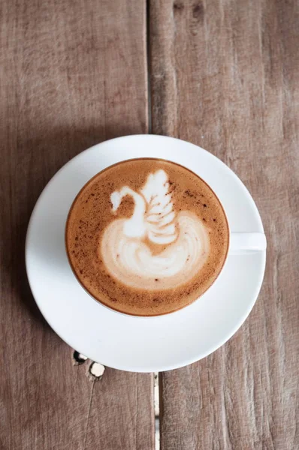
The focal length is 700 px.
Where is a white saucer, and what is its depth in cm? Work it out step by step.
Location: (134, 331)
Edges: (37, 207), (237, 326)
Size in pixels = sqrt((237 - 37)^2 + (326 - 207)^2) = 233 px
Actual size ≈ 15.1 cm
Depth = focal length * actual size / size in pixels = 700 * 15.1 / 233 = 45.4 cm
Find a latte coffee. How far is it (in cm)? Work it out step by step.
Location: (146, 236)
Edges: (65, 238), (228, 235)
Size in pixels = sqrt((228 - 65)^2 + (238 - 235)^2) = 163 px
Actual size ≈ 9.8 cm
Depth = focal length * actual size / size in pixels = 700 * 9.8 / 163 = 42.1 cm
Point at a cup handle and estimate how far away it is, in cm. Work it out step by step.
Location: (246, 243)
Edges: (229, 244), (266, 241)
Size in pixels = sqrt((266 - 229)^2 + (244 - 241)^2) = 37 px
Actual size ≈ 2.3 cm
Depth = focal length * actual size / size in pixels = 700 * 2.3 / 37 = 43.5 cm
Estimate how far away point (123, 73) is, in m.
0.506
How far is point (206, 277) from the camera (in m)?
0.427
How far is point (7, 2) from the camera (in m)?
0.505
